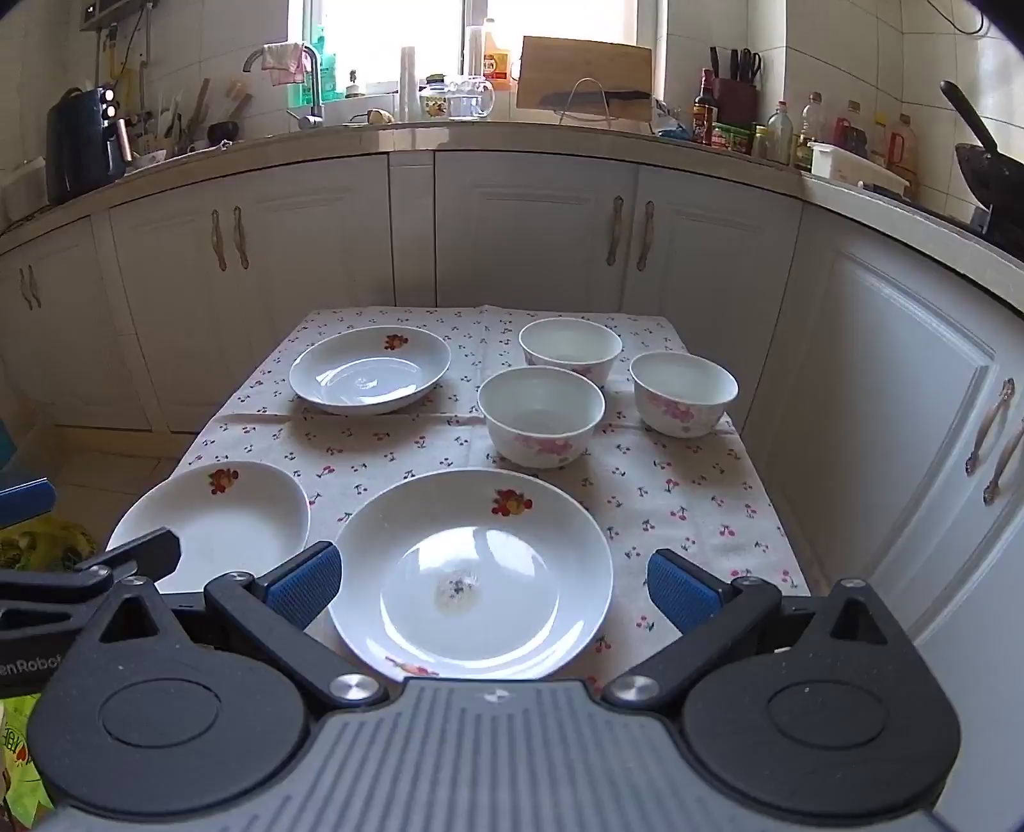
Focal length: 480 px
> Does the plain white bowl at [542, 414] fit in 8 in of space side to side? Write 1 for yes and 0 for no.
1
